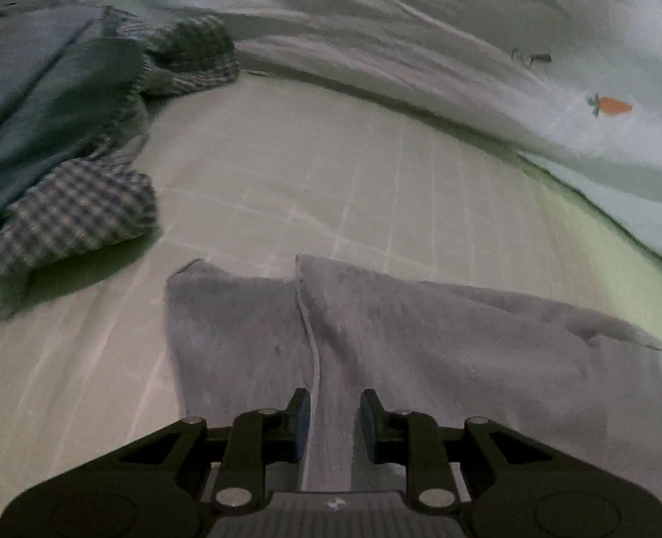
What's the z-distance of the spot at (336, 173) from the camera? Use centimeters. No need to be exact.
The spot at (336, 173) sits about 30 cm away.

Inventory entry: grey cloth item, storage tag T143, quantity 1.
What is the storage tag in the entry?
The storage tag is T143.

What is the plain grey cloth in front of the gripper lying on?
The plain grey cloth is lying on a pale surface with a grid of faint lines.

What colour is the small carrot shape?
Orange

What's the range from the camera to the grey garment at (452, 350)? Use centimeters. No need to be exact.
Estimated at 20 cm.

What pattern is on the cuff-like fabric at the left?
A check pattern

